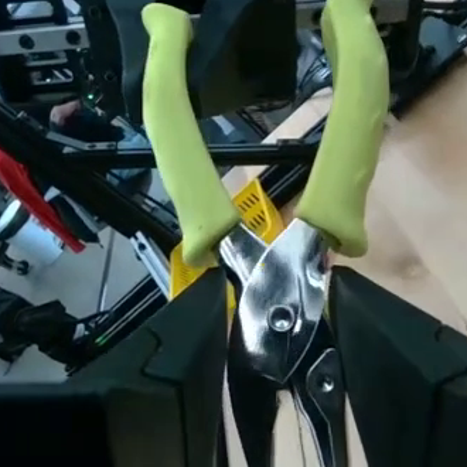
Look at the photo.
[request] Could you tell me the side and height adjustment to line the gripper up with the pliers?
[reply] Left: 2 millimetres, down: 9 millimetres.
